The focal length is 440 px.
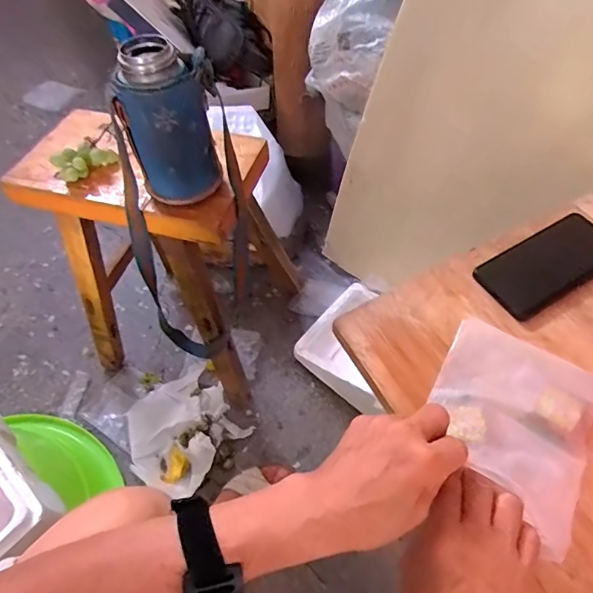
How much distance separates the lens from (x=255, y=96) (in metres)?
1.121

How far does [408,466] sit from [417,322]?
0.671 ft

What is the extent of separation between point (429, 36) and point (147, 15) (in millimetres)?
769

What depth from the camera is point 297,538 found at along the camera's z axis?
0.924ft

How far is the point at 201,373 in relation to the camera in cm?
88.8

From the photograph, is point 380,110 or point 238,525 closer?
point 238,525

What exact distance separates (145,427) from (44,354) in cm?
32.2

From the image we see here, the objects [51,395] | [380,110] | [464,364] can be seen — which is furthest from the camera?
[51,395]

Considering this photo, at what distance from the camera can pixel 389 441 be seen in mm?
294

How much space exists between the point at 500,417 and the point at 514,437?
2.0 cm

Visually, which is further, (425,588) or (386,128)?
(386,128)

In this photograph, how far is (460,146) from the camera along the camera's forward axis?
0.770 meters

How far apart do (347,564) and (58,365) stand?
689mm

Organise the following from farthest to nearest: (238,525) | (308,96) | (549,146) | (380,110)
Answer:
(308,96) > (380,110) > (549,146) > (238,525)

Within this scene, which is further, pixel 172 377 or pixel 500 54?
pixel 172 377

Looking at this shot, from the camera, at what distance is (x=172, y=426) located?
2.745ft

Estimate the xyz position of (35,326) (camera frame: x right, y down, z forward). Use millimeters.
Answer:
(-586, 68, 996)

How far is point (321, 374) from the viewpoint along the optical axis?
818 mm

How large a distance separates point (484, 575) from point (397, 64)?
2.440 ft

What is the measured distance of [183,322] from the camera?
99.6cm

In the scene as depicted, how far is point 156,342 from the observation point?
93.7cm

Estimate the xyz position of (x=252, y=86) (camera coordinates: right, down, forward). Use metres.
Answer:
(-0.110, -0.522, 1.105)

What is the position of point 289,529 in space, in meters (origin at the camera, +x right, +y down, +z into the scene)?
(-0.004, 0.147, 0.280)
